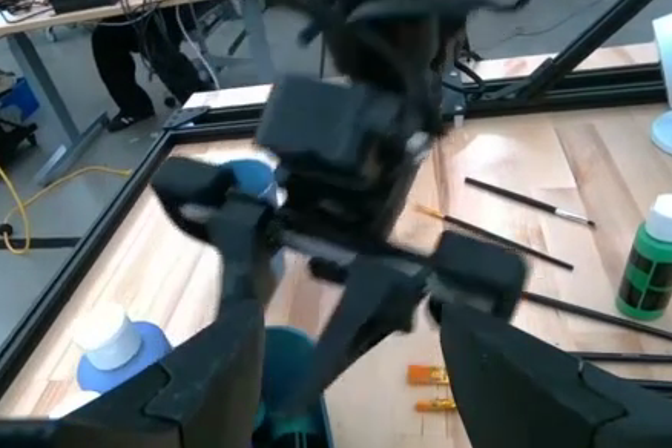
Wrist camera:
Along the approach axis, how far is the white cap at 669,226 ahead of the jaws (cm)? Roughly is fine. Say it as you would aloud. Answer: twenty-two centimetres
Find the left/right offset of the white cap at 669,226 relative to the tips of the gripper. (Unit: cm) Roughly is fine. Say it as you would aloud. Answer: twenty-three centimetres right
